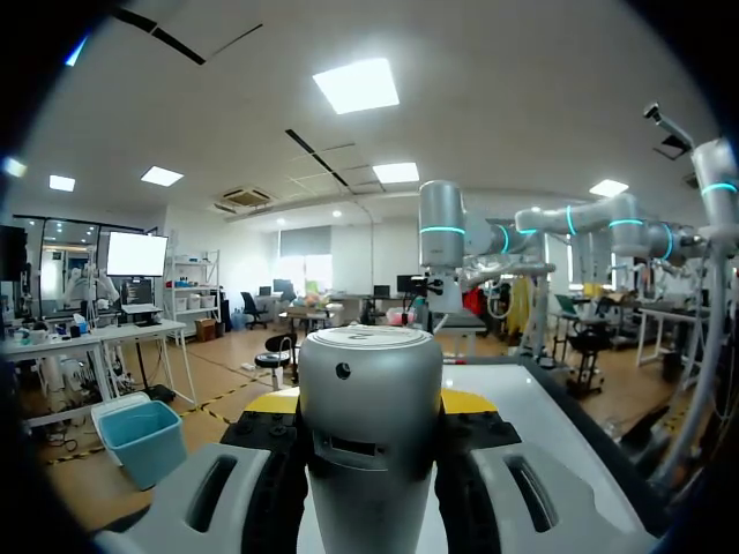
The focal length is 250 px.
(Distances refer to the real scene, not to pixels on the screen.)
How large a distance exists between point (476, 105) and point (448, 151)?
95.1 cm

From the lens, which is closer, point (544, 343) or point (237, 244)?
point (544, 343)

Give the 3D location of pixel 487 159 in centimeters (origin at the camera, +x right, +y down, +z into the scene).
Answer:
(147.0, -164.6, 264.7)

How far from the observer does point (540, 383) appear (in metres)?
0.538

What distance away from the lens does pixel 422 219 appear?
51.4cm

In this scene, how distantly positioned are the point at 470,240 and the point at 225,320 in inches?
207.07

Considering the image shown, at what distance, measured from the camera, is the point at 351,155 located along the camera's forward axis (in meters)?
2.764

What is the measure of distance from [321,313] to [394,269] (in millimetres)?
2879

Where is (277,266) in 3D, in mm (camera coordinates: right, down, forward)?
(-2357, -474, 5575)

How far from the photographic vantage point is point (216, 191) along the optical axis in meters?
3.246

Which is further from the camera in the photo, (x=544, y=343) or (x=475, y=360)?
(x=544, y=343)

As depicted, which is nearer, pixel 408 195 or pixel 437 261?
pixel 437 261

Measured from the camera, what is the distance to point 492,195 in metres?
3.559

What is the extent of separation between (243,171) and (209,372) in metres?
2.683

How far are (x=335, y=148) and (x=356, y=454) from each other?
119.64 inches

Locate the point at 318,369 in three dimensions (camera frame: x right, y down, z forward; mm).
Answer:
(-18, 27, 73)

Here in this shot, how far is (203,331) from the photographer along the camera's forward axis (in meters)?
3.521

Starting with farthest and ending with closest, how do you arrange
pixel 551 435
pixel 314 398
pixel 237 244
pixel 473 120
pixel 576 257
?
pixel 237 244 > pixel 576 257 > pixel 473 120 > pixel 551 435 > pixel 314 398

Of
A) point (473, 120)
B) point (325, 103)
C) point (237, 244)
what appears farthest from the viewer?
point (237, 244)

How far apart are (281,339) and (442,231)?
160.2 cm

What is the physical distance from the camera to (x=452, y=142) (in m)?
2.373

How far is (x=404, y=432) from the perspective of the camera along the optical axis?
0.067 metres

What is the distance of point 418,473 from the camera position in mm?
70
